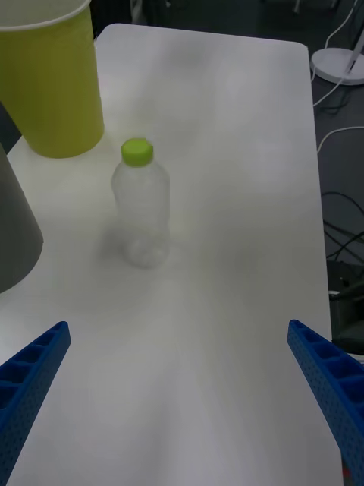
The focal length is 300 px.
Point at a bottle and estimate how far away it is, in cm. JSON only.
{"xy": [141, 206], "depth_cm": 32.8}
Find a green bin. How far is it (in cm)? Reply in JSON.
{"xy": [53, 80], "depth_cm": 44.7}
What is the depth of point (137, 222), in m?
0.352
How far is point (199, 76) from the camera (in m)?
0.752
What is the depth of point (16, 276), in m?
0.420
